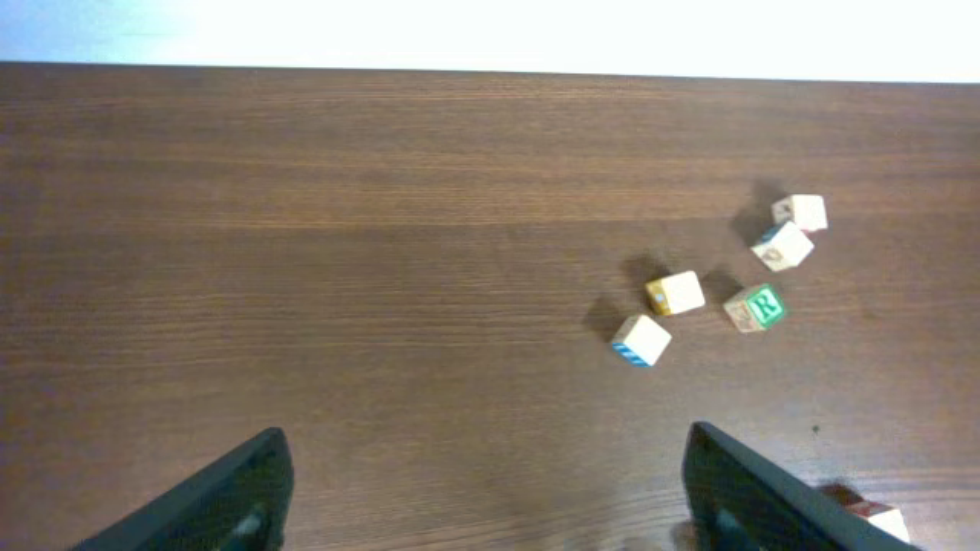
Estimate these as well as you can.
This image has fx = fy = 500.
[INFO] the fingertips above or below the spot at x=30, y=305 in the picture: below
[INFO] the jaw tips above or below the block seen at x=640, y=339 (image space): below
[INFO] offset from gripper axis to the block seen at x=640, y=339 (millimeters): right: 121 and down: 149
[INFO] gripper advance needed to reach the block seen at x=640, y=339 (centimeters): 26.7
